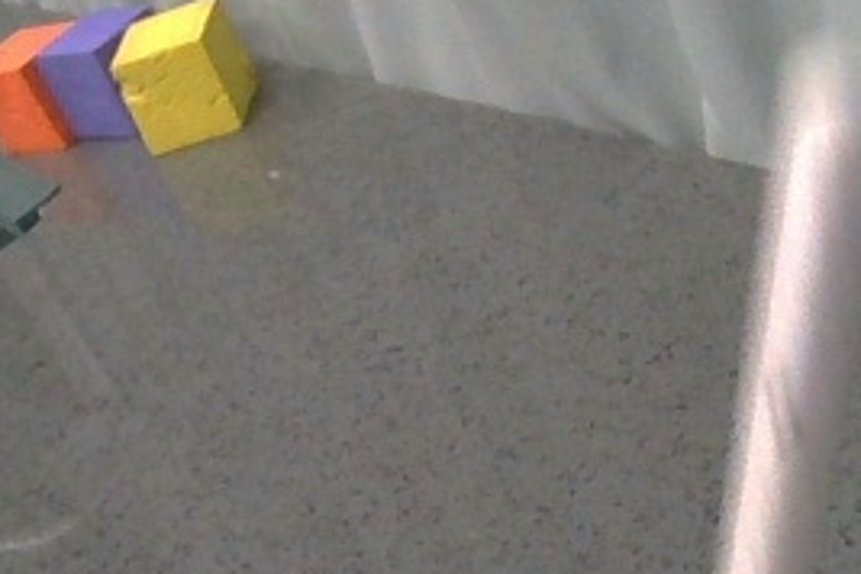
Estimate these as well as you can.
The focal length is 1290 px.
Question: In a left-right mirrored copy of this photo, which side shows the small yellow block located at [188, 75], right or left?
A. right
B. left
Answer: A

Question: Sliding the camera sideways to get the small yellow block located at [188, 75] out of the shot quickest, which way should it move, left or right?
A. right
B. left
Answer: A

